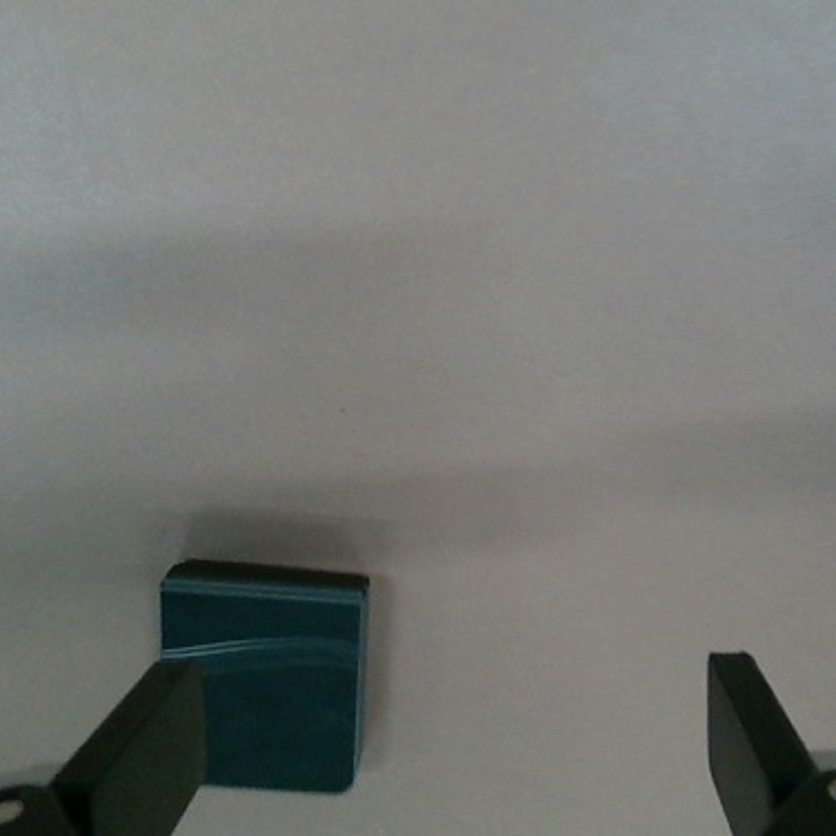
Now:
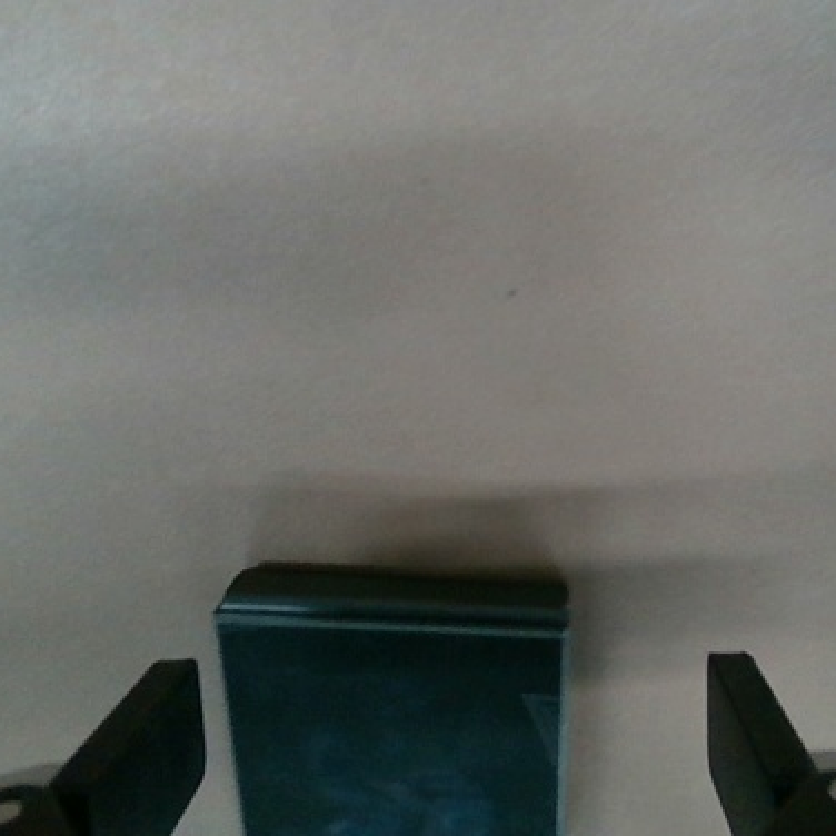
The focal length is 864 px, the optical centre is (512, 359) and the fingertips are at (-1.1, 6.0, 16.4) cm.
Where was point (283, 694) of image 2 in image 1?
[217, 661]
